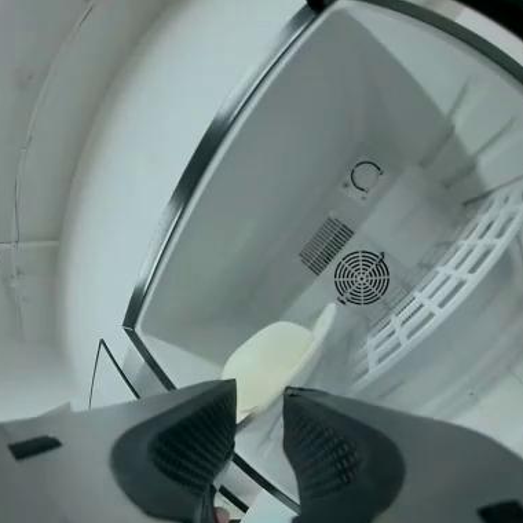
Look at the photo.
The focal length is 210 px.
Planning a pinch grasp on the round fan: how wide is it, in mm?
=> 82 millimeters
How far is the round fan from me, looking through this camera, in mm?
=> 282 millimeters
